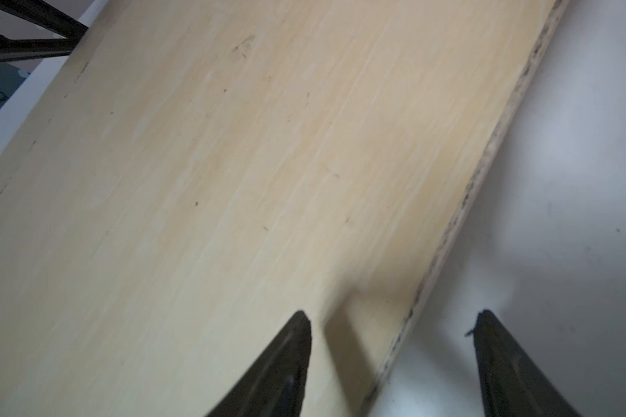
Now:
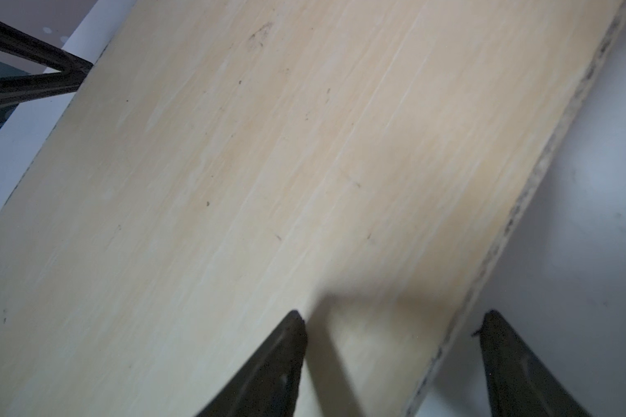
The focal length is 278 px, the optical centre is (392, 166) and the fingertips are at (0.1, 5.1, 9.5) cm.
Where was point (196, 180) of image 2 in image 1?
[185, 182]
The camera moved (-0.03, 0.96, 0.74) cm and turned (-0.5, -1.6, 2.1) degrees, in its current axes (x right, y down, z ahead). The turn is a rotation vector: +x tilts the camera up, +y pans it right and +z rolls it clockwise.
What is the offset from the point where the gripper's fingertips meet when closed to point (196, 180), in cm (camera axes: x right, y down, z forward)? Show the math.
Same point in image 1: (185, 182)
Lens distortion: small
Without the rotation = (185, 182) rotated by (0.5, 1.6, -2.1) degrees = (198, 187)
Shift in y = 187 − 180 = 7 px, too small to triangulate
Depth by eye ≈ 13.3 cm
Right of the camera = (x − centre x) × depth ÷ focal length = (196 − 392) × 13.3 ÷ 278 = -9.4 cm
Down from the camera = (y − centre y) × depth ÷ focal length = (180 − 166) × 13.3 ÷ 278 = 0.7 cm
From the fingertips = (right, down, depth) − fingertips = (-9.4, 0.7, 13.3) − (0.1, 5.1, 9.5) = (-9.5, -4.4, 3.8) cm
Would closing now pinch that exact spot? no
